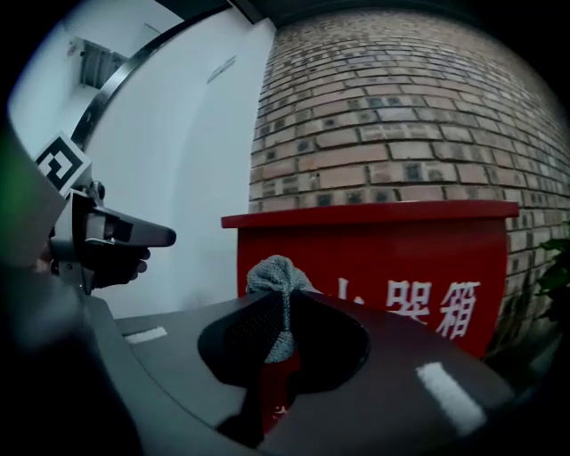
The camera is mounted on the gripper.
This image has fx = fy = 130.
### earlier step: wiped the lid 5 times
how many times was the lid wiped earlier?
5 times

### Who's closer to the camera, the surface at [194, 123] or the cloth at pixel [277, 278]?
the cloth at pixel [277, 278]

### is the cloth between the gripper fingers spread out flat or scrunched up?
scrunched up

### Next, the distance between the surface at [288, 275] and the cloth at pixel [277, 278].
about 9 mm

### Looking from the camera, how much further away is the surface at [248, 234] than the surface at [288, 275]?
about 60 mm

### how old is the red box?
can't tell its age from the photo

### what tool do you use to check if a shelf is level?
a spirit level

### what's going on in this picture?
a gripper is holding a grey cloth near a red box with white chinese characters, in front of a brick wall, with another gripper off to the left.

